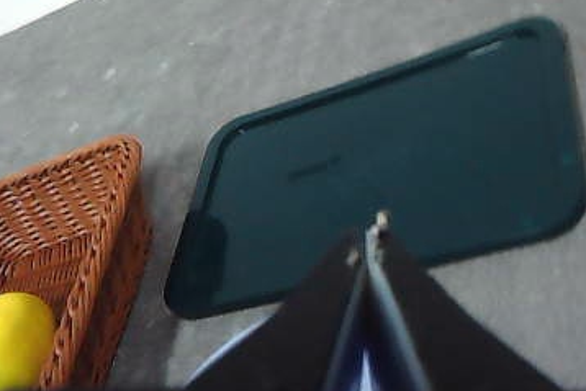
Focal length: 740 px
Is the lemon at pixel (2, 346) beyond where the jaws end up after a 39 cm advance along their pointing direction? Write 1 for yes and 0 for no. 0
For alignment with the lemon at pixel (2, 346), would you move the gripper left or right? Left.
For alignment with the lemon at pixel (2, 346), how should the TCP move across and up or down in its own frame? Left by 20.7 cm; down by 20.7 cm.
